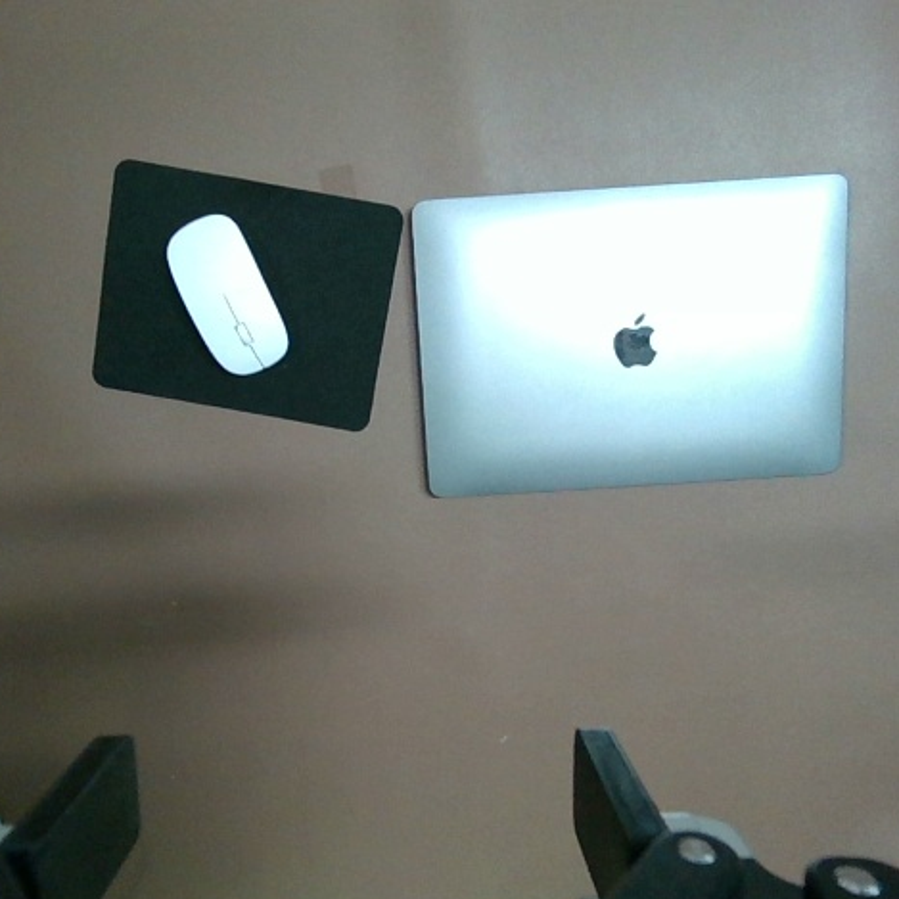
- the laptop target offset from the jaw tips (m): right 0.162 / up 0.124 / forward 0.379
